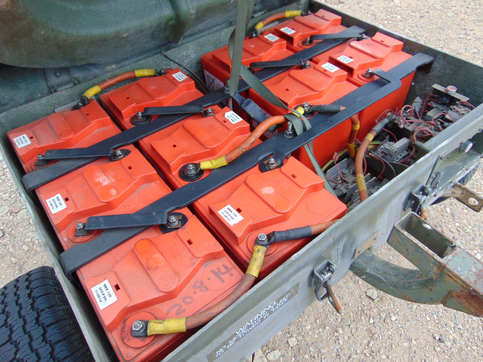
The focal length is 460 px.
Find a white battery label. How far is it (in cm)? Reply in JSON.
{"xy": [104, 294], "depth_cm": 69.1}
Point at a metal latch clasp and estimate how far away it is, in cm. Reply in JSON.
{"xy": [325, 283], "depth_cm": 75.5}
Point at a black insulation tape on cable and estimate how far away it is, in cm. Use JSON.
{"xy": [292, 234], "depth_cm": 72.4}
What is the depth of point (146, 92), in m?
1.030
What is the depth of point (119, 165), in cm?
86.3
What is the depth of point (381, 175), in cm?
98.2
